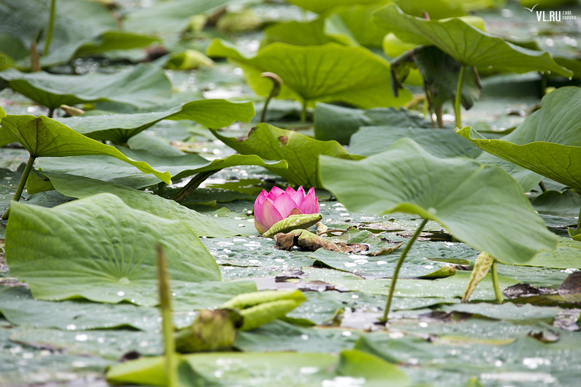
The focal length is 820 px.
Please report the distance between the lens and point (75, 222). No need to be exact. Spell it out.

One hundred thirty-seven centimetres.

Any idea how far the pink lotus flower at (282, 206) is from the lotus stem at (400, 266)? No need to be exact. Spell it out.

Forty-nine centimetres.

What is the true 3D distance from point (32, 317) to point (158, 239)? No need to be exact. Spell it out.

Twenty-five centimetres.

